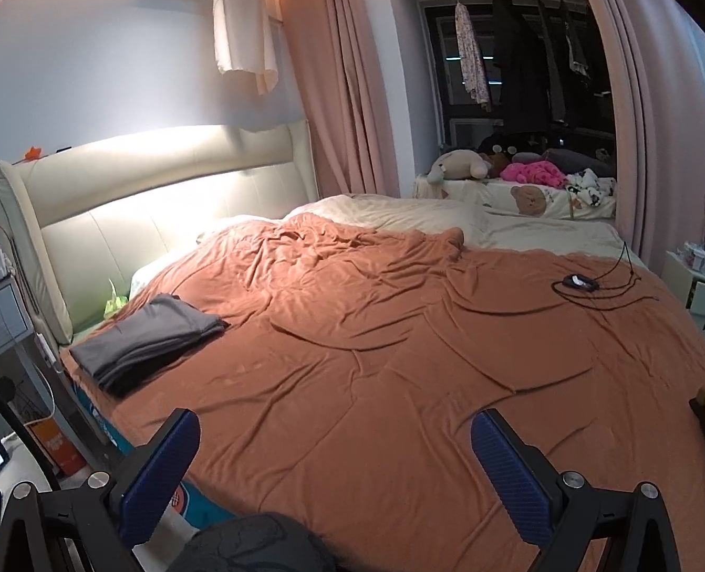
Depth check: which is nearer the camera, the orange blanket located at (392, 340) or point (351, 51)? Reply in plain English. Comparing the orange blanket located at (392, 340) and point (351, 51), the smaller distance from the camera belongs to the orange blanket located at (392, 340).
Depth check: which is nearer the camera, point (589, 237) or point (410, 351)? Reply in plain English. Comparing point (589, 237) and point (410, 351), the smaller distance from the camera belongs to point (410, 351).
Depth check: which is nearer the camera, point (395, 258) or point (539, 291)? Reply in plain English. Comparing point (395, 258) and point (539, 291), the smaller distance from the camera belongs to point (539, 291).
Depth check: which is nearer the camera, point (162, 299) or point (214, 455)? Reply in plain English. Comparing point (162, 299) and point (214, 455), the smaller distance from the camera belongs to point (214, 455).
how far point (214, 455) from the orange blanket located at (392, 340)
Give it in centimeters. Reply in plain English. The orange blanket located at (392, 340) lies at a distance from point (214, 455) of about 25.2 cm.
